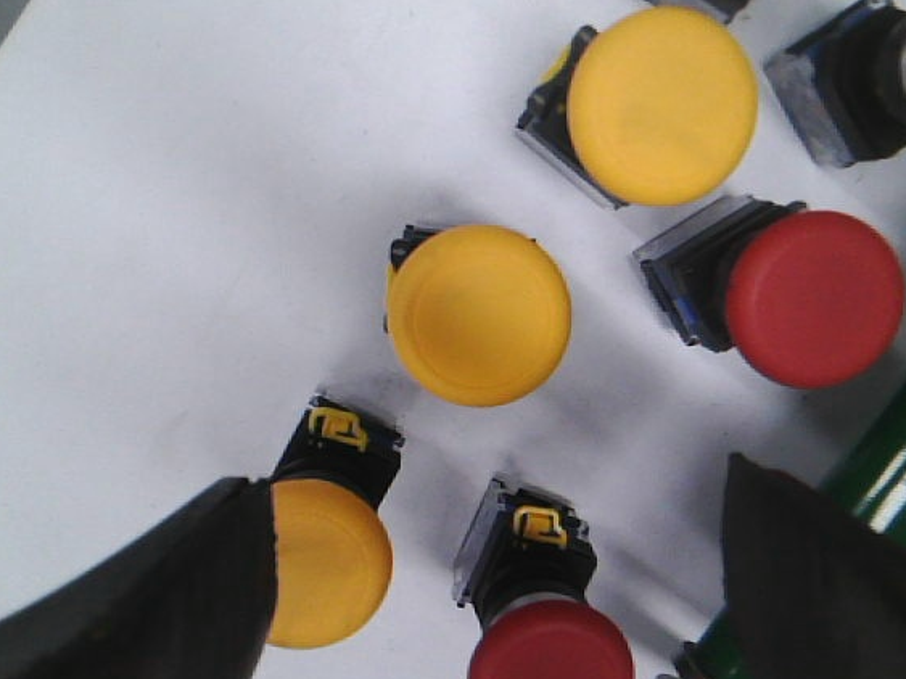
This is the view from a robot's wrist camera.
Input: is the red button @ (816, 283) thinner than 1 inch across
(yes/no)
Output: No.
